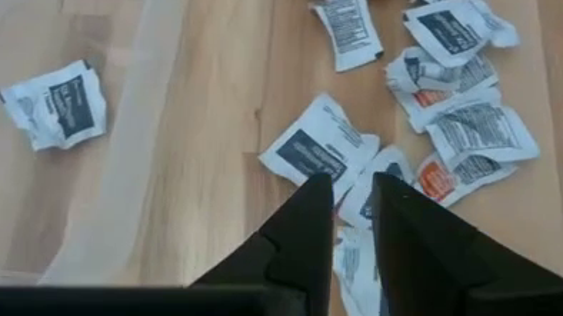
Quick one: lateral offset from the jaws to the dark-printed packet seen at (x=316, y=145)? Measure in cm.
left: 0.8 cm
Would the gripper still be short of the dark-printed packet seen at (x=316, y=145) after advancing 20 cm in the direction it points? Reply YES or NO.
NO
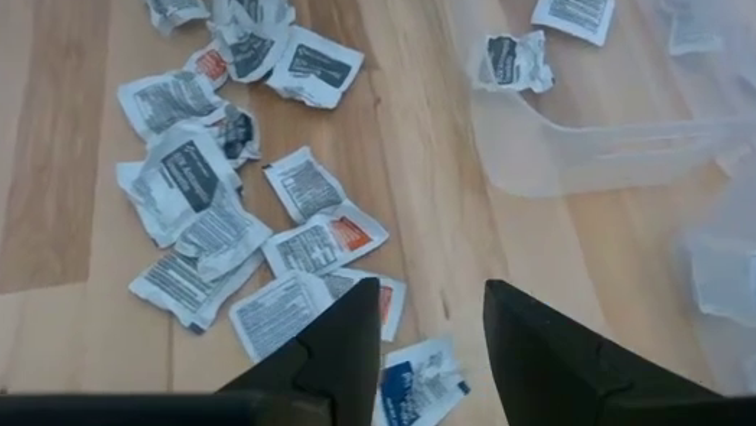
Would the gripper still be short of the blue-printed packet after advancing 16 cm in the direction it points? Reply YES or NO.
NO
